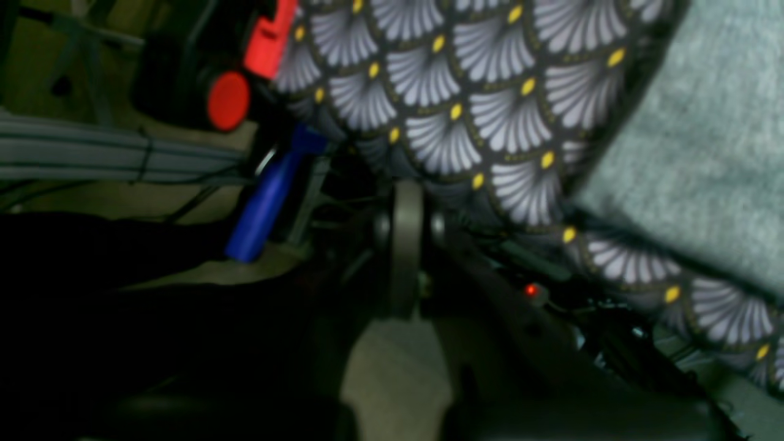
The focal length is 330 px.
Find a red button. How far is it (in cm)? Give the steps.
Pixel: (227, 100)
Opposite edges: (228, 71), (228, 131)
Apparent size = 131 - 71 = 60 px
True size ≈ 2.3 cm
Distance from the camera = focal length · true size / apparent size = 330 · 2.3 / 60 = 12.6 cm
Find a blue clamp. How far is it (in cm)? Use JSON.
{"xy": [270, 195], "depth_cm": 21.9}
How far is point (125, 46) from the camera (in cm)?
105.5
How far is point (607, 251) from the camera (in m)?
0.122
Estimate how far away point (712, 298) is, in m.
0.115
